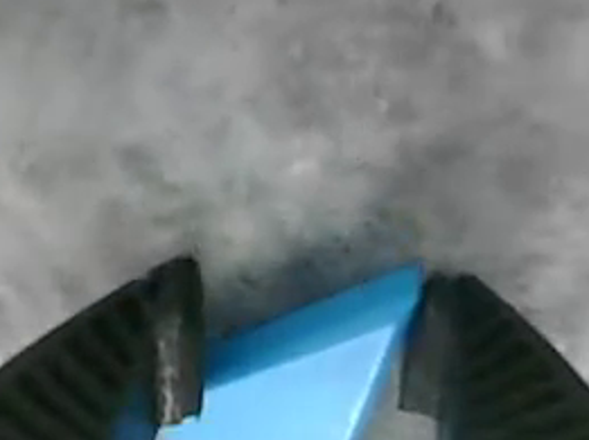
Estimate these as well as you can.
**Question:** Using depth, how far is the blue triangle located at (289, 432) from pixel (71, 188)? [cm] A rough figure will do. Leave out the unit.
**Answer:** 4

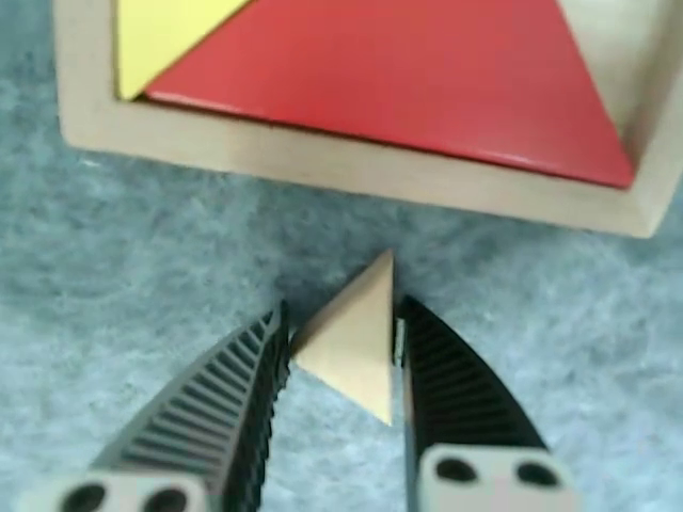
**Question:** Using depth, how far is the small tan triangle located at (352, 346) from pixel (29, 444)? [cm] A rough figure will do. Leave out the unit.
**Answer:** 11

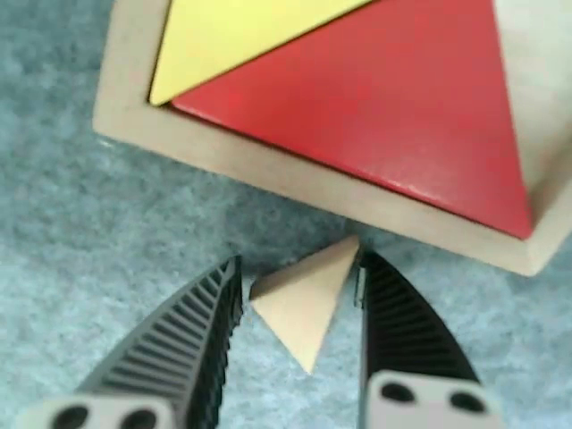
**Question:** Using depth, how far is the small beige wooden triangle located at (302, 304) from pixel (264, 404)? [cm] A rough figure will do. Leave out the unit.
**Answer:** 5

